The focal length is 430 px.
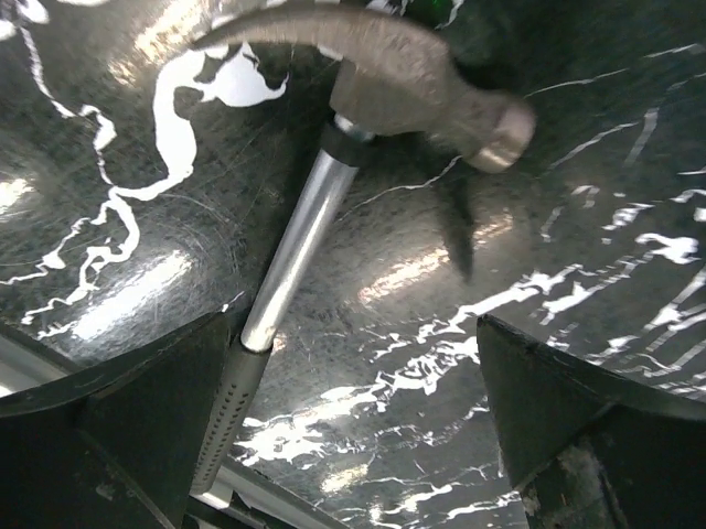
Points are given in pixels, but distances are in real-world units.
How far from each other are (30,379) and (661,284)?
265 mm

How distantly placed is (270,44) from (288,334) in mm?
107

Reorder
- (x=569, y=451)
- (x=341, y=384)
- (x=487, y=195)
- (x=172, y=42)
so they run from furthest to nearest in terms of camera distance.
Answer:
(x=341, y=384), (x=487, y=195), (x=172, y=42), (x=569, y=451)

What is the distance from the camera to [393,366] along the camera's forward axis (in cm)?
18.6

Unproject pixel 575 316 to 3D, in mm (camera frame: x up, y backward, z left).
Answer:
(-19, -167, -86)

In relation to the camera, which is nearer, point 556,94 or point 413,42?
point 413,42

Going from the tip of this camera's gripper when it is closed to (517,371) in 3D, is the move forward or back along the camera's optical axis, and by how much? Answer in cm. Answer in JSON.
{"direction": "back", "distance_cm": 3.8}

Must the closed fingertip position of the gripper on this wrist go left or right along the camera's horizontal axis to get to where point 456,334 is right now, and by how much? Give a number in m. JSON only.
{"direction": "right", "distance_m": 0.043}

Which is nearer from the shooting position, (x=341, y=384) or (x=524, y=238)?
(x=524, y=238)

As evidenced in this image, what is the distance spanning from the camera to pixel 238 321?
0.560ft

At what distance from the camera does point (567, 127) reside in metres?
0.122

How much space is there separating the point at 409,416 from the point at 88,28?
0.192 m

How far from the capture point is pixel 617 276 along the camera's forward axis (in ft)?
0.506

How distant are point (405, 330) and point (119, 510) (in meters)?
0.114

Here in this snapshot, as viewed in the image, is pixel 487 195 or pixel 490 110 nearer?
pixel 490 110

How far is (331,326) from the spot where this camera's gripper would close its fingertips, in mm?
24

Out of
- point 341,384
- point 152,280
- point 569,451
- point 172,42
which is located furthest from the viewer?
point 341,384

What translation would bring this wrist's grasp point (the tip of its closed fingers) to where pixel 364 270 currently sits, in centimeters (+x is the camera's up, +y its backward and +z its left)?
(1.9, -0.5, -0.5)

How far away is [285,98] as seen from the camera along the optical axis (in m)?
0.118

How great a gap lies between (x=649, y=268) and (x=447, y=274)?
0.072m

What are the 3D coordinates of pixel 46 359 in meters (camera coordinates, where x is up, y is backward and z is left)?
(-0.040, -0.187, 0.135)

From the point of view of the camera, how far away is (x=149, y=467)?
0.094m

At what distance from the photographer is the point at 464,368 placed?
18.7 centimetres

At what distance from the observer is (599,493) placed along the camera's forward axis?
75 millimetres

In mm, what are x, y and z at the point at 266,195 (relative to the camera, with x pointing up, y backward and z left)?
(23, -136, 28)

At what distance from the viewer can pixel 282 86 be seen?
0.379 feet

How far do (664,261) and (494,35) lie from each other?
10.2cm
